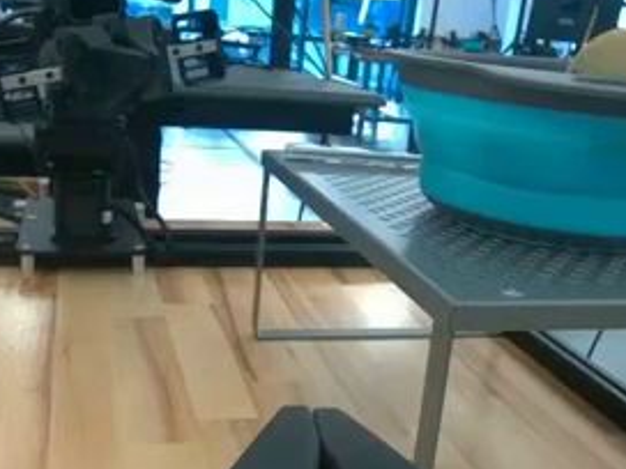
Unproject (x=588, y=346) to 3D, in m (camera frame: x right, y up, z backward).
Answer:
(0.232, -0.096, -0.649)

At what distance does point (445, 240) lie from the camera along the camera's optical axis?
37.3 cm

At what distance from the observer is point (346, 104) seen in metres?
1.185

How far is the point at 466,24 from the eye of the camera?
482.8cm

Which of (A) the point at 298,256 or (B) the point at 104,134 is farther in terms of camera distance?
(A) the point at 298,256

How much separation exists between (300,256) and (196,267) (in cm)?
11.5

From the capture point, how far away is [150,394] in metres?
0.503

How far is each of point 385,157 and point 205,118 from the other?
1.886ft

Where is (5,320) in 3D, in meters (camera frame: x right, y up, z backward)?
(-0.252, -0.070, -0.590)

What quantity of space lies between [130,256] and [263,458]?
2.222 ft

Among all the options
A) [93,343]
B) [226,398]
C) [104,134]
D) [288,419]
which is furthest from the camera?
[104,134]

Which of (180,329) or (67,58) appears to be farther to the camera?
(180,329)

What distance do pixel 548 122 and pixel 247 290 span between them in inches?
16.90

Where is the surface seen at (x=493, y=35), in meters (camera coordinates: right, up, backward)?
(1.098, 1.212, -4.854)

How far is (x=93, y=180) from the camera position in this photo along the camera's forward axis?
2.356 feet

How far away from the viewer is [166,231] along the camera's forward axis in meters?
0.796

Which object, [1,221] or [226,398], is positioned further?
[1,221]

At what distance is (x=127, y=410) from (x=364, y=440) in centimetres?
41.6

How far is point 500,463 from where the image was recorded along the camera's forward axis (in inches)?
18.42

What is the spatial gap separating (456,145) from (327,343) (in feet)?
0.939

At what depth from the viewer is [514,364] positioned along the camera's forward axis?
0.622 m

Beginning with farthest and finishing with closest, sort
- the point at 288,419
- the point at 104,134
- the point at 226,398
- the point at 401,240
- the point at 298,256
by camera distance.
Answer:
1. the point at 298,256
2. the point at 104,134
3. the point at 226,398
4. the point at 401,240
5. the point at 288,419

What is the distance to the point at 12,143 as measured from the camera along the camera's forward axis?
1.000 m
